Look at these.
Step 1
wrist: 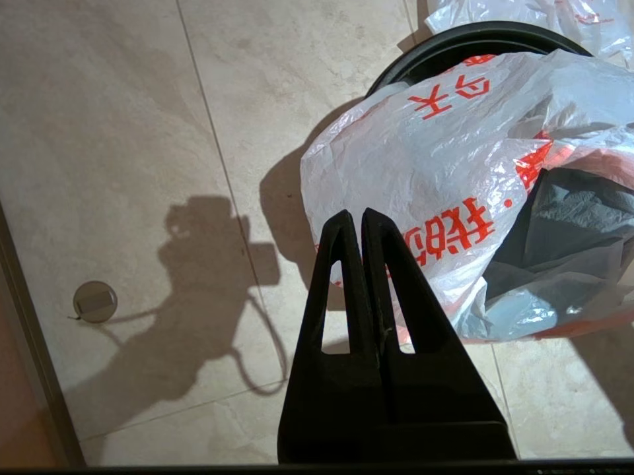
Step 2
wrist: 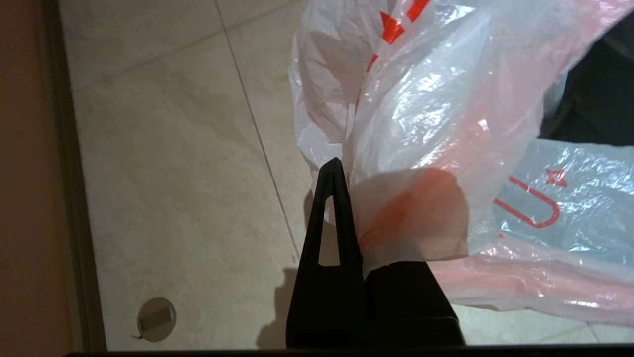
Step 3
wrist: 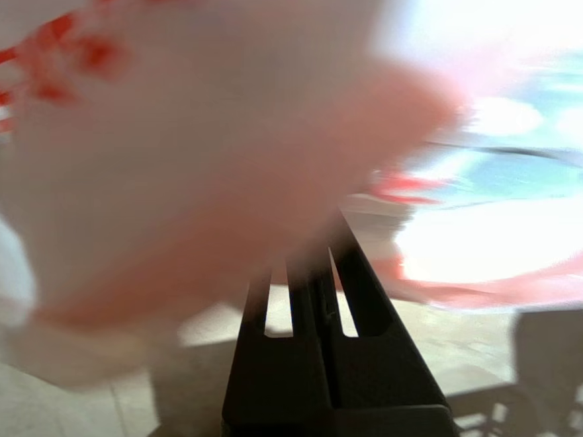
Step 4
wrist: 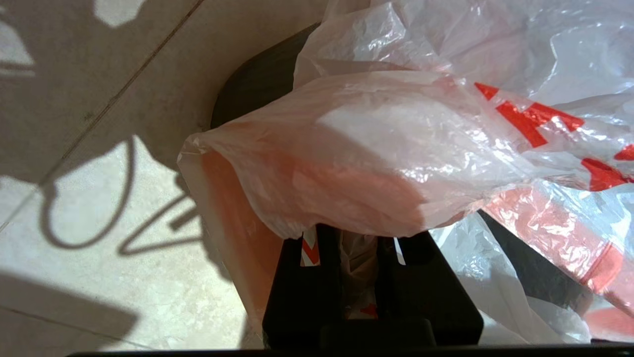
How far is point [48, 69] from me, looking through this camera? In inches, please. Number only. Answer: 11.1
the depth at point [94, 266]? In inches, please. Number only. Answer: 13.3
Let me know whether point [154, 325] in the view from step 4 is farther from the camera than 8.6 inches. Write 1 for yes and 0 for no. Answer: 1
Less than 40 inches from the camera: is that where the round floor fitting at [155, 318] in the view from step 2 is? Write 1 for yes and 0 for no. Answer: 1
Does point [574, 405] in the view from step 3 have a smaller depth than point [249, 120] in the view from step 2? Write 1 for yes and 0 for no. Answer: 0
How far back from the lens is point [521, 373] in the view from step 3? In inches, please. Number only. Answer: 23.2
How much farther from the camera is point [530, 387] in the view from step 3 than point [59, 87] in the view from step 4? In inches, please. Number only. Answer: 12.5
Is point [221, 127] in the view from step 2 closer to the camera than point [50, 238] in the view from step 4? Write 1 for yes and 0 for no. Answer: 0
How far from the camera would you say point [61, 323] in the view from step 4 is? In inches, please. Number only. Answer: 13.2
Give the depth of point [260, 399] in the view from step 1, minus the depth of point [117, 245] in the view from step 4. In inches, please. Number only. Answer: 10.4
